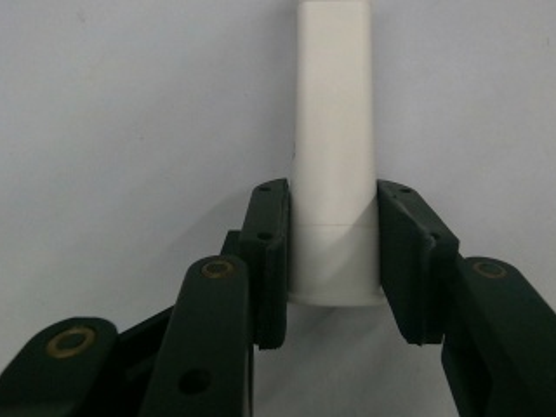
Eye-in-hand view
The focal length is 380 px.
From the viewpoint of this photo, pixel 369,18 is 8.9 centimeters away.
The scene depth at pixel 473,364 is 6.1 centimeters.
Pixel 181,171 lies at roughly 11.6 centimeters from the camera.
The camera is separated from pixel 110,152 by 11.8 centimeters.
The vector from pixel 110,152 to pixel 299,330 has a length of 7.8 centimeters.
